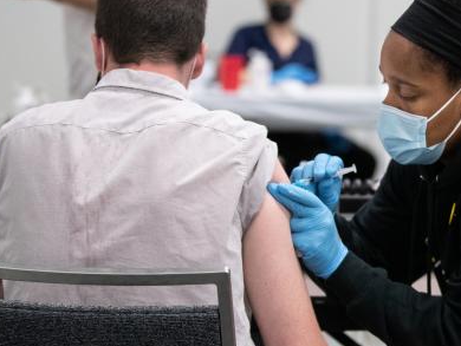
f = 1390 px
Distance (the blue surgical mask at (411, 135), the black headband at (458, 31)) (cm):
22
